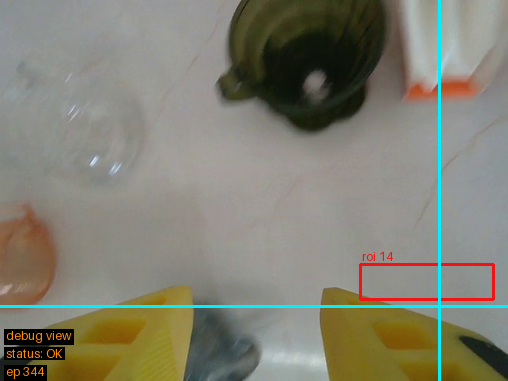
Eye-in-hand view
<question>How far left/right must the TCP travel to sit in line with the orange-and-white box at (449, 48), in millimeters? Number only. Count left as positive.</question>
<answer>-128</answer>
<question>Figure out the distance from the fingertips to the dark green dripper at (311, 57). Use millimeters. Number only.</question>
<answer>234</answer>
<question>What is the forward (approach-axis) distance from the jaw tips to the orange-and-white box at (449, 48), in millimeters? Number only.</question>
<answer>159</answer>
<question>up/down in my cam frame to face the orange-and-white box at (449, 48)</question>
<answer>up</answer>
